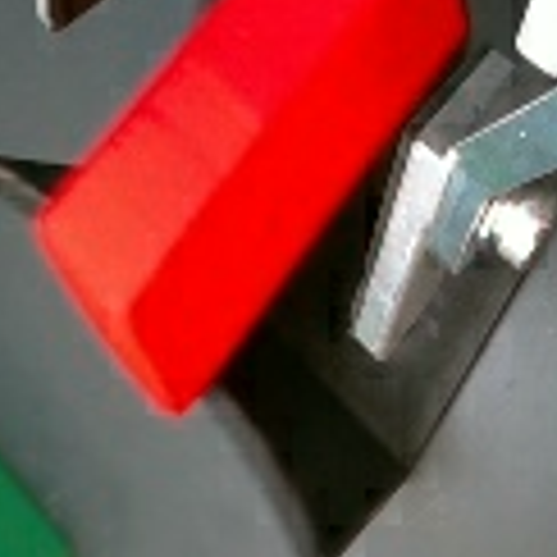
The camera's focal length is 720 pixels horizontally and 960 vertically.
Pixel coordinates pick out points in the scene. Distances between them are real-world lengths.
Calculate the distance from point (230, 207) to point (271, 321).
~8 cm.
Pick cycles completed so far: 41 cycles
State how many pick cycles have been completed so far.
So far, 41 cycles have been completed.
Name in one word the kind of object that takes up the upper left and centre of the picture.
Block
Estimate depth: point (541, 486).
~21 cm.
What's farther from the viewpoint: point (513, 11) or point (230, 207)?
Point (513, 11).
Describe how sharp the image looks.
The image looks soft and blurry, as if it were low resolution.
distance camera the red prism located at (253, 134)
~15 cm.
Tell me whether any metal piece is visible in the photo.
Yes, a shiny metal piece is visible.
